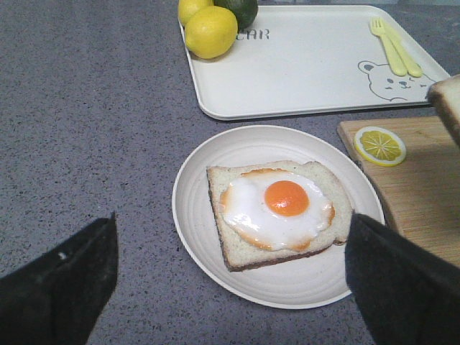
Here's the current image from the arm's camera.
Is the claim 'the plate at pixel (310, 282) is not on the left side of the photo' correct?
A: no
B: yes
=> B: yes
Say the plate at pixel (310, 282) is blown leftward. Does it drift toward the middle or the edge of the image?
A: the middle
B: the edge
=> A: the middle
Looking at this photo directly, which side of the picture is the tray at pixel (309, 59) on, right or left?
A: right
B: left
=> A: right
